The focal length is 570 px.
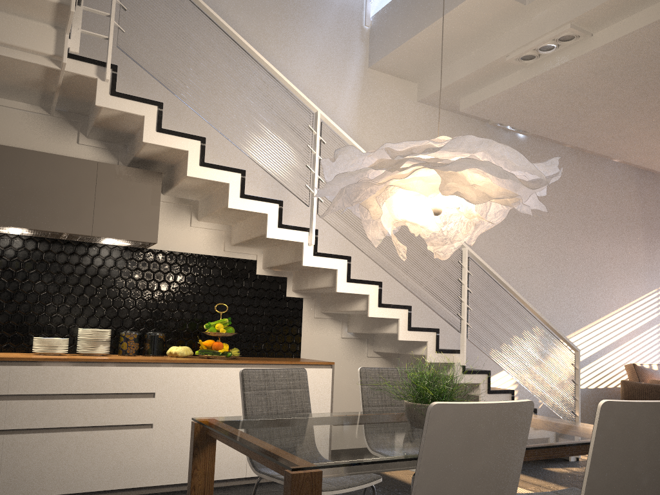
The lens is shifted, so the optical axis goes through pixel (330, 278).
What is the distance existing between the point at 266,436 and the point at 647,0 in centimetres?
405

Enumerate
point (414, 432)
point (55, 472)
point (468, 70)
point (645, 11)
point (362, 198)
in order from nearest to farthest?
point (414, 432) → point (362, 198) → point (55, 472) → point (645, 11) → point (468, 70)

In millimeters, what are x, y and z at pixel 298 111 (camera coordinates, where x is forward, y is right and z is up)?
(4131, -231, 1214)

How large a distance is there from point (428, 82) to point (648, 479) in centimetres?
461

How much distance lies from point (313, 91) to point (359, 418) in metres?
3.58

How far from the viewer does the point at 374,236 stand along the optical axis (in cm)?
275

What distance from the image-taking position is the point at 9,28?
3231 millimetres

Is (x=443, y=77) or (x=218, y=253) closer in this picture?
(x=218, y=253)

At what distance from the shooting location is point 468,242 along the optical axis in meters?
2.69

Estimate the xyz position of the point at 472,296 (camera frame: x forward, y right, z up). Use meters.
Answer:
(4.86, 1.22, -0.15)

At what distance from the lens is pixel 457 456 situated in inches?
67.0

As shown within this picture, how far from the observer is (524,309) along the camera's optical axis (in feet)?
16.9

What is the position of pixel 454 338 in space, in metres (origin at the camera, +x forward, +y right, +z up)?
(5.97, 1.31, -0.63)

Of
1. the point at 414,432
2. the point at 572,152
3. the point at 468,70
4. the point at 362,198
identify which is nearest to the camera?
the point at 414,432

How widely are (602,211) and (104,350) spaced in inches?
246

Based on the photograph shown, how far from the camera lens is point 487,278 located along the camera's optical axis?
4.96 meters

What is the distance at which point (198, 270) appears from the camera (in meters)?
4.64

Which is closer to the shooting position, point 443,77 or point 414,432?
point 414,432

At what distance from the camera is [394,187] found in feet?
8.78

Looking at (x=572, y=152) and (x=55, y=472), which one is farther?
(x=572, y=152)

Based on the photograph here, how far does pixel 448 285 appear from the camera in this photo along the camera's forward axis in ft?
15.5

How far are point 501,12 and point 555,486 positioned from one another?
378 cm

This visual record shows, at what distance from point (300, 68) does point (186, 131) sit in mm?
1296
